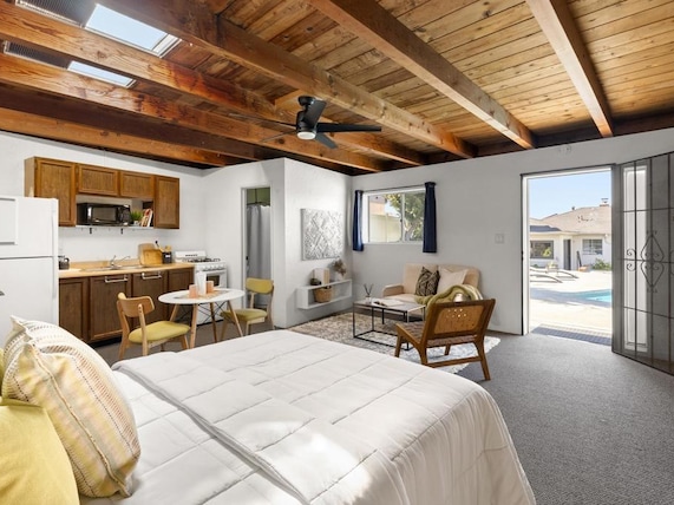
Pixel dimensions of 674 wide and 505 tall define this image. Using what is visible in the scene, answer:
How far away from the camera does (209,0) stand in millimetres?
2010

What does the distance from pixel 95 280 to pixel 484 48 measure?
4.60 metres

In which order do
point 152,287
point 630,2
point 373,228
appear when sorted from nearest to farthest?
point 630,2 → point 152,287 → point 373,228

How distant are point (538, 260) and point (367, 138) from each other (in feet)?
30.6

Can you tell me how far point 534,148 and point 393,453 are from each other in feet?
14.9

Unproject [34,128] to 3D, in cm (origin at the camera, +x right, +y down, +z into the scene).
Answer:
(-315, -130, 383)

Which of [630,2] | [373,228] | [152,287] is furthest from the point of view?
[373,228]

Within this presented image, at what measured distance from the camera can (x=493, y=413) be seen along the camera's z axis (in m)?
1.48

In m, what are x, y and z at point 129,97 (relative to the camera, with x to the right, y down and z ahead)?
(-1.82, -1.36, 3.19)

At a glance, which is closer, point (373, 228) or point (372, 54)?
point (372, 54)

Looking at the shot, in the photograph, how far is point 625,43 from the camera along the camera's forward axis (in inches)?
92.5

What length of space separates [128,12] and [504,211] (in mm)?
4473

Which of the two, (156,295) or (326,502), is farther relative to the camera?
(156,295)

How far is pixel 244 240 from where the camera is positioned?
5.49 m

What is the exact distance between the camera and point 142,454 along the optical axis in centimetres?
106

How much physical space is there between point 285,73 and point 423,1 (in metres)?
0.99

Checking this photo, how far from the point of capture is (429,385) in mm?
1484

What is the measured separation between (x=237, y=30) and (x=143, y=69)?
0.79 m

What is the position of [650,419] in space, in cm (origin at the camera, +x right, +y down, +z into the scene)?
(215, 114, 236)

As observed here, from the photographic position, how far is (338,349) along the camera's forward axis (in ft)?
6.47

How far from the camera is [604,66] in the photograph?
2680 mm

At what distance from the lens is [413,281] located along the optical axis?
541cm

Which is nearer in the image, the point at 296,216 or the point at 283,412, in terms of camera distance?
the point at 283,412
